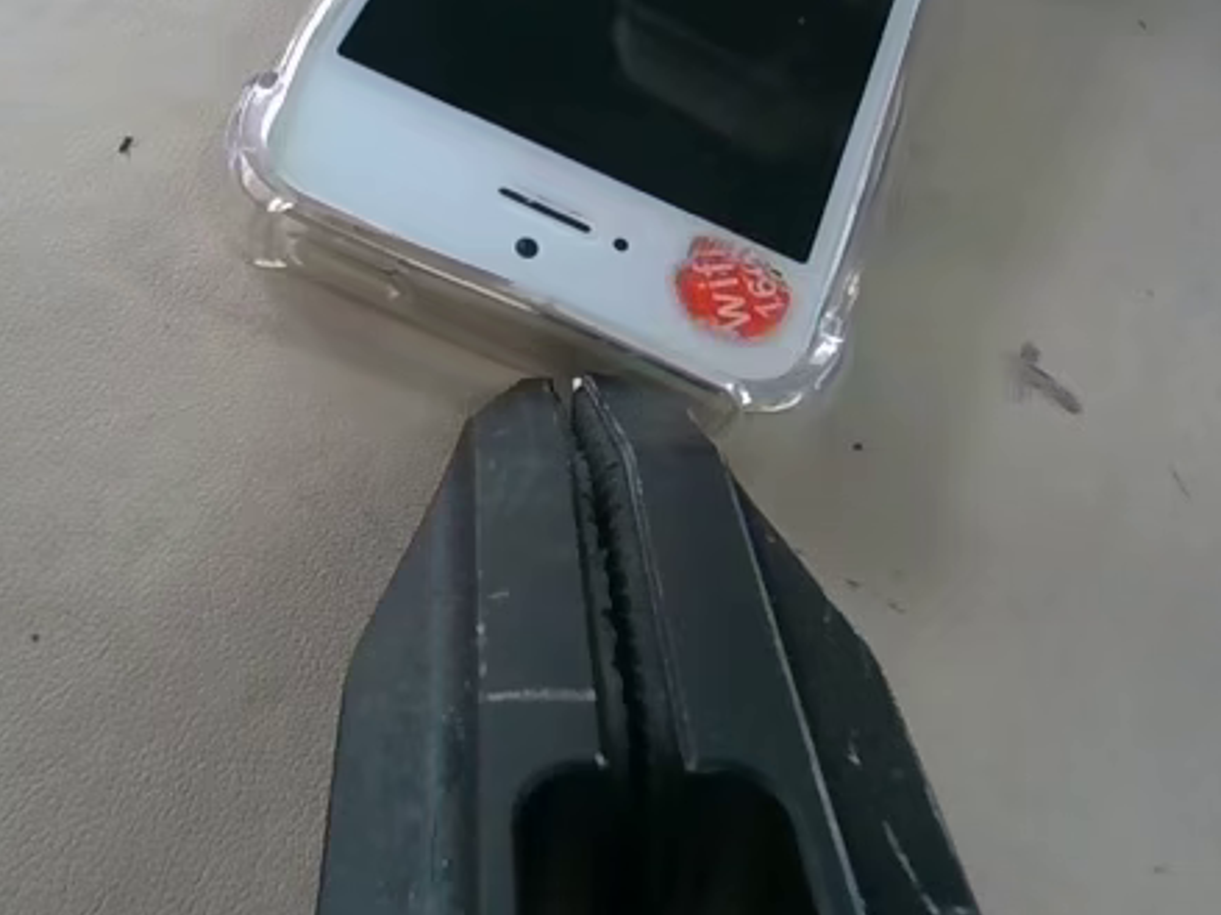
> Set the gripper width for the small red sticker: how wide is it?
11 millimetres
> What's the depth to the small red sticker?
104 millimetres
